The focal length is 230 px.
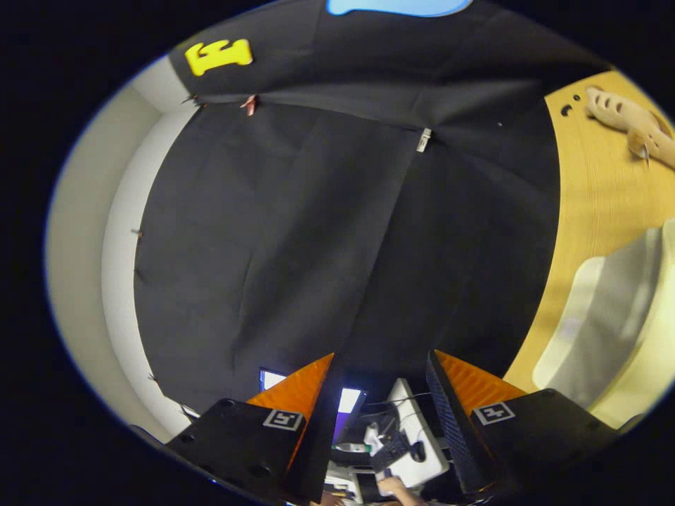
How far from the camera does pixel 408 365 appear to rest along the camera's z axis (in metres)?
0.71

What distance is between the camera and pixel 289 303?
2.467 ft

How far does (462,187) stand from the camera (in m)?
0.71

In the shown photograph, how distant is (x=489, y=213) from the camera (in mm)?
692

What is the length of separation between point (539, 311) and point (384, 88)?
35.75 inches

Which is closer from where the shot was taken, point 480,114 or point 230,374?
point 480,114

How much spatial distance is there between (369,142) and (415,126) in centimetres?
19.7

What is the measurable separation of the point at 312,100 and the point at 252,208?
0.56 m

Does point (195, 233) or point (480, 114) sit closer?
point (480, 114)

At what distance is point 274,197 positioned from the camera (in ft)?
2.54

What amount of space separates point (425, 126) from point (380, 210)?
0.43m

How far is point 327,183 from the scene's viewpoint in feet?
2.49

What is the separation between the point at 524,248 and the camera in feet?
2.19

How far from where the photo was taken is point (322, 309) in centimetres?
73.9

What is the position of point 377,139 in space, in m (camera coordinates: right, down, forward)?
(0.126, -0.490, 0.760)

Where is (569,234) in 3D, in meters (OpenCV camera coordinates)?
(0.430, -0.049, 0.270)

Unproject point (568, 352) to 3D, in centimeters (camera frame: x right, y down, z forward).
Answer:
(35.2, 18.3, 18.7)

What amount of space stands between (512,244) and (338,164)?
723 mm

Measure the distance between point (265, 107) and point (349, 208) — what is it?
70.1cm

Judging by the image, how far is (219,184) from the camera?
79.5cm
